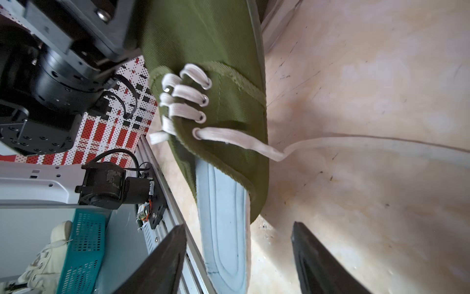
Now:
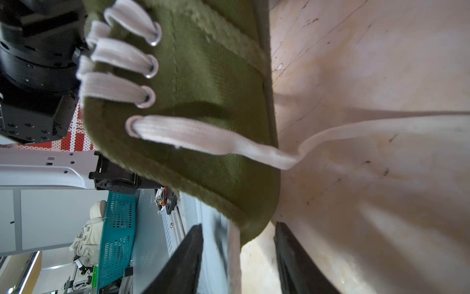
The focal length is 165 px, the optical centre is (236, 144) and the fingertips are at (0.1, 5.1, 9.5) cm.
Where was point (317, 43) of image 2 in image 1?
[289, 92]
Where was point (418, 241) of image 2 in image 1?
[348, 219]
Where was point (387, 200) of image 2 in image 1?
[332, 196]
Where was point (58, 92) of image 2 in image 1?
[76, 111]
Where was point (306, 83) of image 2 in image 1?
[283, 118]
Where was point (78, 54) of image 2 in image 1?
[111, 82]
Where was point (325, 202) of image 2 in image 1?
[296, 200]
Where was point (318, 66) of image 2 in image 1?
[290, 108]
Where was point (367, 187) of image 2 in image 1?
[321, 188]
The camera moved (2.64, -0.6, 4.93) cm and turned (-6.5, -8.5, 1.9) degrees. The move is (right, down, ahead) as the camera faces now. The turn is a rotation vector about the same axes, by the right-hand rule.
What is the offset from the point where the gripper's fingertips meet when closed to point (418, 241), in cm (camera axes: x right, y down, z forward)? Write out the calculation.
Same point in image 1: (348, 219)
Lens distortion: small
Corrected for the turn = (348, 219) rotated by (6.5, 8.5, -1.9) degrees = (384, 201)
Parallax in y = 201 - 241 = -40 px
Pixels from centre = 201 - 144 = 57 px
Depth = (focal length * move down - pixels from centre * move ahead) / parallax = (165 * (-0.6) - 57 * 4.93) / (-40) = (-99 - 281.01) / (-40) = -380.01 / (-40) = 9.5 cm
Right of the camera: about 10.5 cm
Down from the camera: about 5.2 cm
From the fingertips = (right, down, depth) - fingertips = (10.5, 5.2, 9.5) - (0.1, 5.1, 9.5) = (10.4, 0.1, 0.0) cm
Would the fingertips close on that exact spot? no
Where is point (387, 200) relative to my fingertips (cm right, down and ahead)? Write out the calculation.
Same point in image 1: (332, 196)
Lens distortion: small, but non-square pixels can throw off triangulation
Depth: about 9.9 cm
Right of the camera: about 9.0 cm
Down from the camera: about 3.1 cm
From the fingertips = (right, down, depth) - fingertips = (9.0, 3.1, 9.9) - (0.1, 5.1, 9.5) = (8.9, -2.0, 0.4) cm
Would the fingertips close on that exact spot? no
